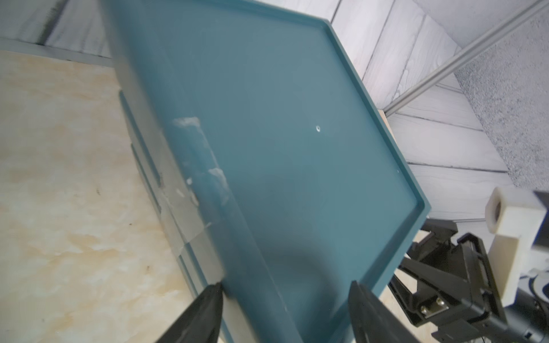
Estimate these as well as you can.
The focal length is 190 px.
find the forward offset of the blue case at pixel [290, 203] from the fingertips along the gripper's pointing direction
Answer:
about 31 mm
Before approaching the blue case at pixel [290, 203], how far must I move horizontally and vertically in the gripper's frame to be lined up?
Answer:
5 mm to the right / 28 mm up
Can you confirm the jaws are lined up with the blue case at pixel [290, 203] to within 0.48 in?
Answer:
no
